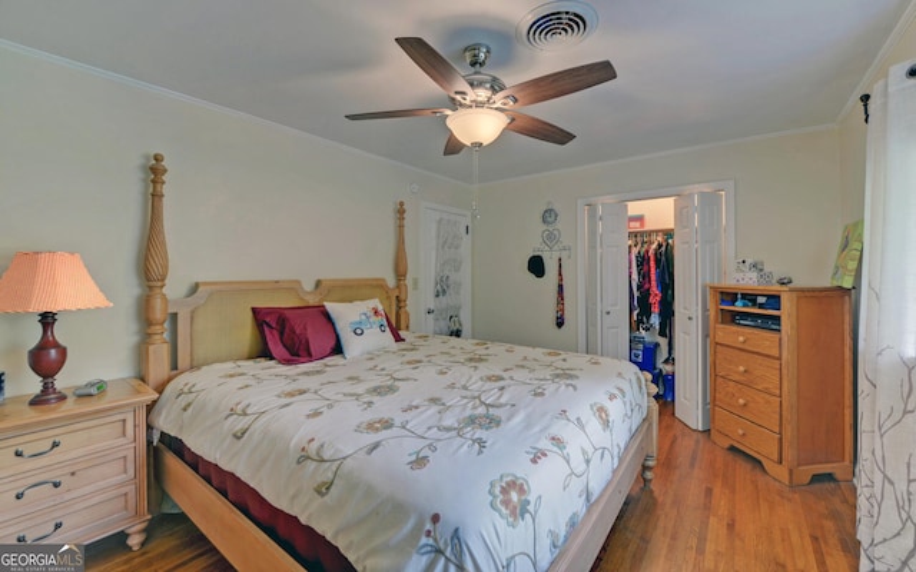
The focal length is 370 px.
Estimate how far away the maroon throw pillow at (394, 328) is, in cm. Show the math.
Endpoints: (384, 311), (404, 341)
True span ≈ 27.8 cm
Apparent span = √((404 − 384)² + (341 − 311)²) = 36 px
Distance from the camera = focal length × true span ÷ apparent span = 370 × 27.8 ÷ 36 = 285.7 cm
